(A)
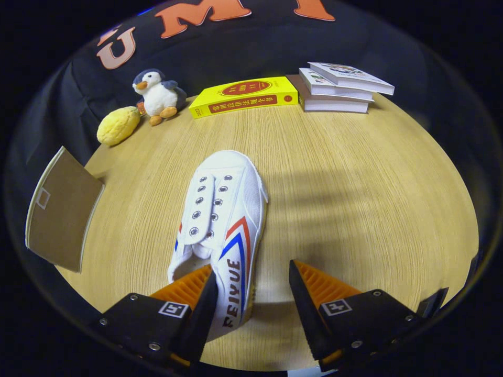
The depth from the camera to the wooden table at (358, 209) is 18 cm.
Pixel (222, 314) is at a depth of 9 cm.
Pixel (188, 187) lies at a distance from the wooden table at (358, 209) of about 25 cm.
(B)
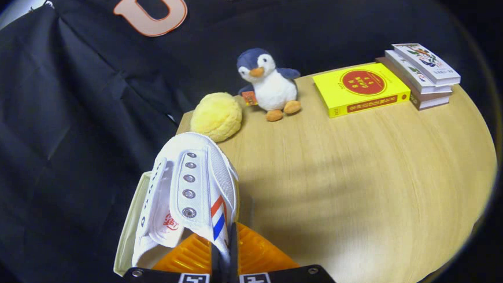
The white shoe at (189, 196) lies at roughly 13 cm from the camera.
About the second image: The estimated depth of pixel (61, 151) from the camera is 51 cm.
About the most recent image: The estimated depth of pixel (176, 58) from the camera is 71 cm.
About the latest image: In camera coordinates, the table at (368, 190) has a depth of 32 cm.
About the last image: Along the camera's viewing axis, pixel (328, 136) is 44 cm out.
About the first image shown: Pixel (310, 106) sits 32 cm from the camera.
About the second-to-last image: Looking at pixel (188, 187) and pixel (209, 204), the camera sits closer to pixel (209, 204).
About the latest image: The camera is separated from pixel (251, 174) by 45 cm.
